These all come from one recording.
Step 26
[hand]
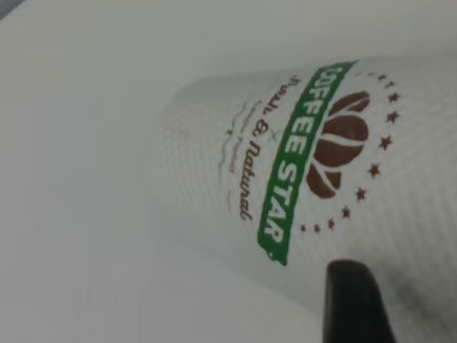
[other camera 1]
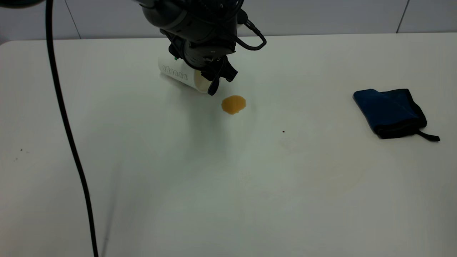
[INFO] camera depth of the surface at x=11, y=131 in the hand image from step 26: 0.338 m
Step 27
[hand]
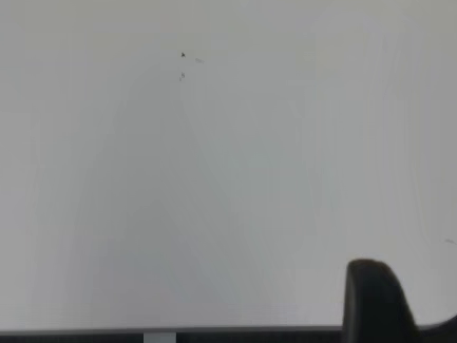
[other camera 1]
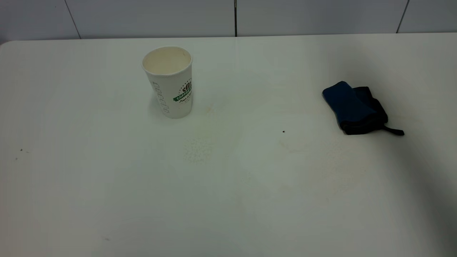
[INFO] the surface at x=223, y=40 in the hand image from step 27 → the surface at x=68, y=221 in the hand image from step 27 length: 0.205 m
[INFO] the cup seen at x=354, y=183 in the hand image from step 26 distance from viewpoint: 0.148 m
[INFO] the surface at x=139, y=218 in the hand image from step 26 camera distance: 0.283 m
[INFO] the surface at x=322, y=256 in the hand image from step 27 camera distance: 0.480 m
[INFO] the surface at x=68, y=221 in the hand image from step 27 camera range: 0.498 m
